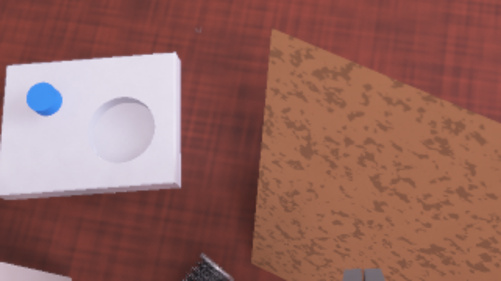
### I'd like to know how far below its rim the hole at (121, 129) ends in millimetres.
8 mm

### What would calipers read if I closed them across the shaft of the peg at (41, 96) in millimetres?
12 mm

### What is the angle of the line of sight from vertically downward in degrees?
16°

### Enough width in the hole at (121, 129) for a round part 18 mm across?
yep

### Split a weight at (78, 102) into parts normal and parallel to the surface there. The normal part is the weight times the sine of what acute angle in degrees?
90°

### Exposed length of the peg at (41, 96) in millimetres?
7 mm

